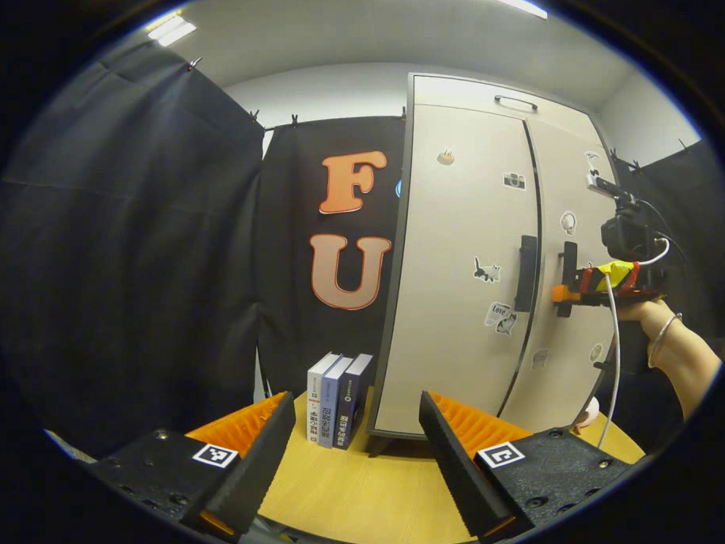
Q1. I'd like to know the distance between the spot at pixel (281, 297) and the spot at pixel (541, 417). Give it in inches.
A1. 41.5 inches

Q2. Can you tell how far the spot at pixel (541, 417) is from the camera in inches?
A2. 14.5 inches

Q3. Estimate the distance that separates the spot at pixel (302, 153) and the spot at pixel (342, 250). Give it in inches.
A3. 22.7 inches

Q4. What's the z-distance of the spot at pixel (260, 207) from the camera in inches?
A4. 42.1 inches

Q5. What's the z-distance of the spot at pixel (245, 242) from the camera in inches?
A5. 39.7 inches

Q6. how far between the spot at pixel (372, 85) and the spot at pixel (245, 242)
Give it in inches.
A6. 47.4 inches

